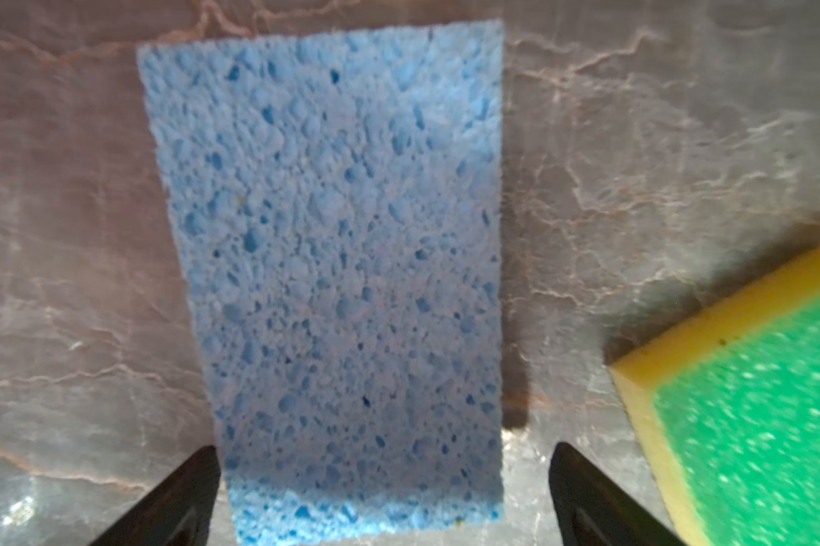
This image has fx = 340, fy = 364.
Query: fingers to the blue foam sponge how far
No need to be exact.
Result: About 6 cm.
